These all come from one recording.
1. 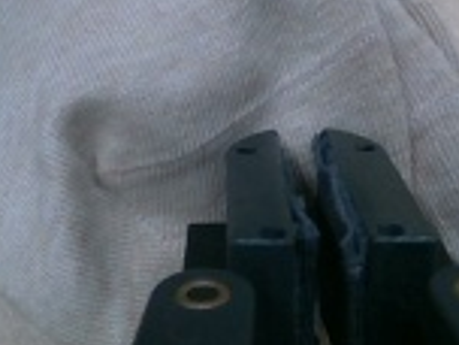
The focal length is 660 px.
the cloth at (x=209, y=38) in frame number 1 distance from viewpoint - 0.096 metres
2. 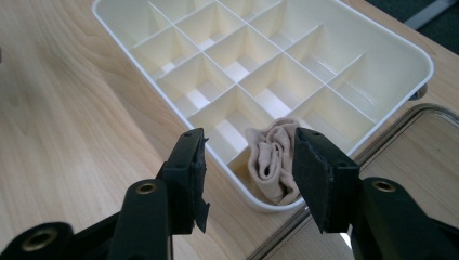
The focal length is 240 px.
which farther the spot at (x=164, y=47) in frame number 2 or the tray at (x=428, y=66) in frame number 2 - The spot at (x=164, y=47) in frame number 2
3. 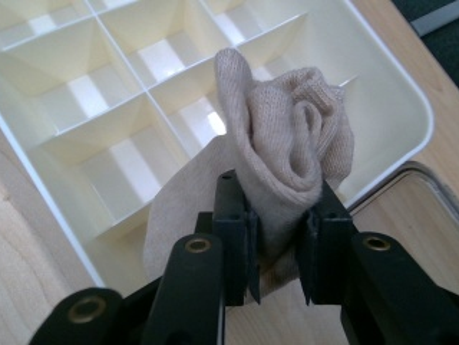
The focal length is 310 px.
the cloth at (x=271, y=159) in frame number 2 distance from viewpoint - 0.194 metres
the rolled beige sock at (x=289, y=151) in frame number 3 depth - 0.078 metres
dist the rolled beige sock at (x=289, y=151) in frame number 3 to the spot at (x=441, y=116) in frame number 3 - 0.265 metres
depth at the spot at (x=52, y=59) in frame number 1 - 0.099 metres
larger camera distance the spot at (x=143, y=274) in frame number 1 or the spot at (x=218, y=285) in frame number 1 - The spot at (x=143, y=274) in frame number 1
